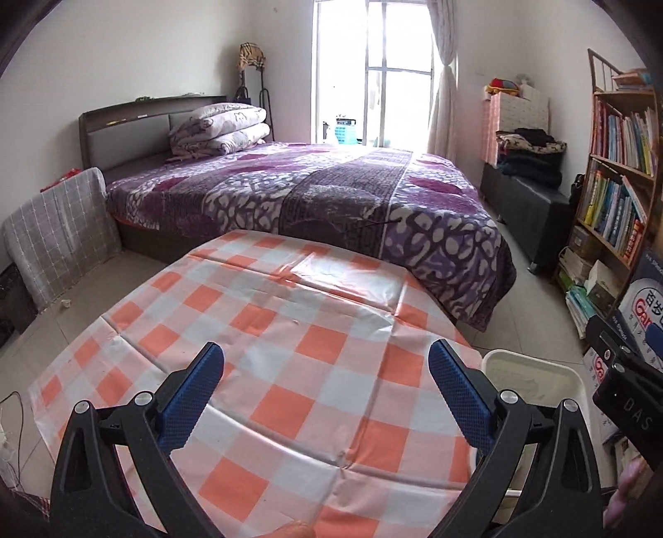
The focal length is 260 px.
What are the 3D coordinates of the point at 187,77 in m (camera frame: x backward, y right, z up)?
(-1.470, -1.209, 1.719)

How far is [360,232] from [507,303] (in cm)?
69.8

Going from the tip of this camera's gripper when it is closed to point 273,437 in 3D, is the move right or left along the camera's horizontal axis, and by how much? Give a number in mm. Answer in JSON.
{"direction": "left", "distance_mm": 56}

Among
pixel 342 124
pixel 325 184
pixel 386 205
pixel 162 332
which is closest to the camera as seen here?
pixel 162 332

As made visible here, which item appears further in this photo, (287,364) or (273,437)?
(287,364)

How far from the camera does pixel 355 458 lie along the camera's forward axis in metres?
0.208

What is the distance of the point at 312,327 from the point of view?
0.363 meters

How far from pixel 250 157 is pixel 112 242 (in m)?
0.936

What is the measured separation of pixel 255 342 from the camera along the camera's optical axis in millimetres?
337

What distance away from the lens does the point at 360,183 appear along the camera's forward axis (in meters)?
0.678

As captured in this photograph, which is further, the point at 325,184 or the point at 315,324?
the point at 325,184

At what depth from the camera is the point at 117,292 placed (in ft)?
2.664

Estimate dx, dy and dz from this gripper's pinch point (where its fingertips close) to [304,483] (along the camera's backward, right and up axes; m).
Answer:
(-0.053, -0.021, -0.167)

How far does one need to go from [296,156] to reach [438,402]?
125.6cm

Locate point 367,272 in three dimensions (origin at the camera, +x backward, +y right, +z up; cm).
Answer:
(-48.4, 7.9, 0.3)

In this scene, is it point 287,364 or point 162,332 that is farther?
point 162,332

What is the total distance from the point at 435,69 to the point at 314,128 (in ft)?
4.700

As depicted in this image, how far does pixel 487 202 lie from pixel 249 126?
209.6cm

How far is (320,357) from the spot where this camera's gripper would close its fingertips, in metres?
0.203

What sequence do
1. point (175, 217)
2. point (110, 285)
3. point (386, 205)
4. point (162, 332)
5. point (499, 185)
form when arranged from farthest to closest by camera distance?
point (499, 185) → point (110, 285) → point (175, 217) → point (386, 205) → point (162, 332)

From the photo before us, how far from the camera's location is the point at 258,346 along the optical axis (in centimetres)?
33.1

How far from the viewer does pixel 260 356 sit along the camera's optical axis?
31.9 cm

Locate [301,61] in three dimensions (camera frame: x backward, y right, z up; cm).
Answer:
(-198.3, -26.2, 224.8)

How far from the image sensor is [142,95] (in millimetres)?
1174

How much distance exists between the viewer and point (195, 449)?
199mm

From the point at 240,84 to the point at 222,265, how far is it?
8.241 feet

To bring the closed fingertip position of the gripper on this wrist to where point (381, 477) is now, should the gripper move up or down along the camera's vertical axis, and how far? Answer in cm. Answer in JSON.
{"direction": "down", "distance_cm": 16.5}
